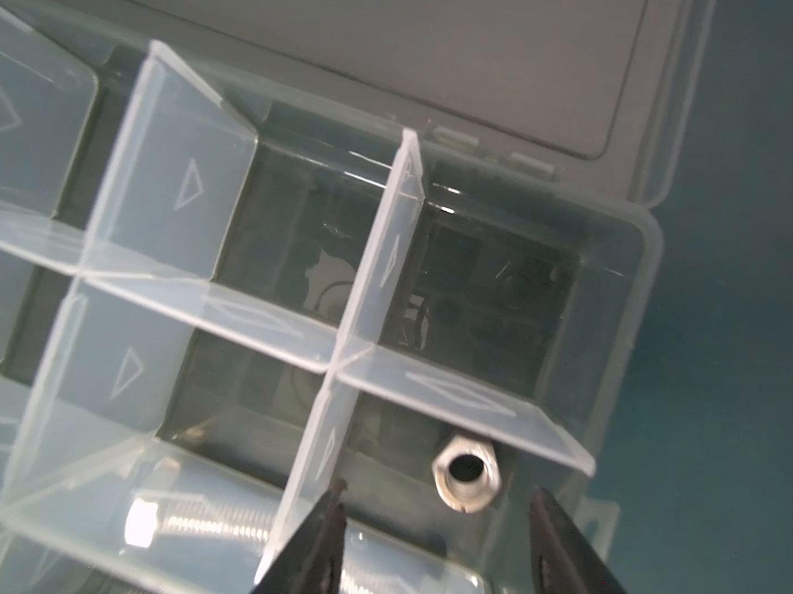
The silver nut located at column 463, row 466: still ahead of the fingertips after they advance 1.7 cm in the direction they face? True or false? True.
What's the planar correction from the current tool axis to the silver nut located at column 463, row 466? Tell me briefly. You'd move 1.3 cm right and 3.3 cm down.
